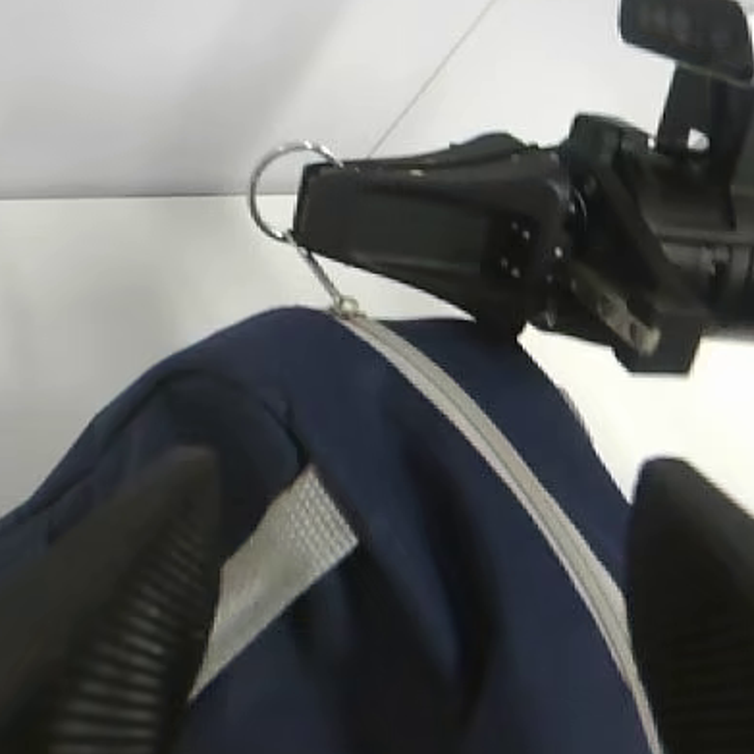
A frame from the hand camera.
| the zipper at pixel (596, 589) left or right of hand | Right. |
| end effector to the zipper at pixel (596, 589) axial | 79 mm. |
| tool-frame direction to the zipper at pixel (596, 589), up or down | Down. |
